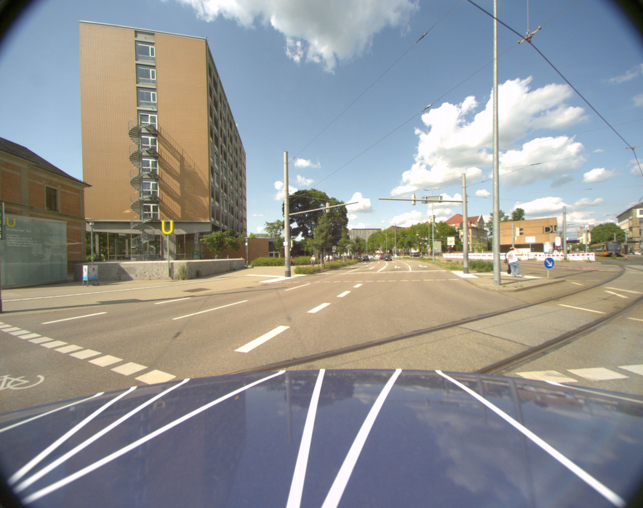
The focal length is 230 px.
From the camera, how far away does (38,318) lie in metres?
7.55

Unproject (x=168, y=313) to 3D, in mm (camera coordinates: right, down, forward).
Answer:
(-5291, 1938, 7738)

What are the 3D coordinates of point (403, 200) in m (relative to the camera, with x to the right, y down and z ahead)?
(6.20, -4.28, 17.38)

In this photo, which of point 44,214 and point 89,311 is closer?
point 89,311

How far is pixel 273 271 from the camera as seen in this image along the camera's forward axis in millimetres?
25187

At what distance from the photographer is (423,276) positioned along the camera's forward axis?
1646 cm

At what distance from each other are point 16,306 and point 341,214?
51.8 metres

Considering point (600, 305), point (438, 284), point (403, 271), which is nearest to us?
point (600, 305)

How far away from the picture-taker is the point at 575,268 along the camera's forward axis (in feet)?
66.3

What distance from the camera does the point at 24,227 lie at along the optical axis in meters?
13.4

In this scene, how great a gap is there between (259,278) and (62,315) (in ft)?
38.1

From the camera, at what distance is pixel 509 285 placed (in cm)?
1030

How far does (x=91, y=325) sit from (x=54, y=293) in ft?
30.1

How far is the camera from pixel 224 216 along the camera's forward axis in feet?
158

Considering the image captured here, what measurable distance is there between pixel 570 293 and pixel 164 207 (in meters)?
45.8

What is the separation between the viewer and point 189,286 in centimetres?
1435

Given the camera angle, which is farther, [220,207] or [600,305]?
[220,207]

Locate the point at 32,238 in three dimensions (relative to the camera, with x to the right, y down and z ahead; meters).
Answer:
(-17.65, -1.08, 13.75)

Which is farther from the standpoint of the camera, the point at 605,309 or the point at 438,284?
the point at 438,284

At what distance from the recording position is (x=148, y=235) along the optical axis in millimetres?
35057

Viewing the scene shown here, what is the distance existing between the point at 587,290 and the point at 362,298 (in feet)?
30.7

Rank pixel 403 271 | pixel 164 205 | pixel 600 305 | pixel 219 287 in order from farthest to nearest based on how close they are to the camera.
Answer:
pixel 164 205, pixel 403 271, pixel 219 287, pixel 600 305

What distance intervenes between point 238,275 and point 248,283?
17.3 feet
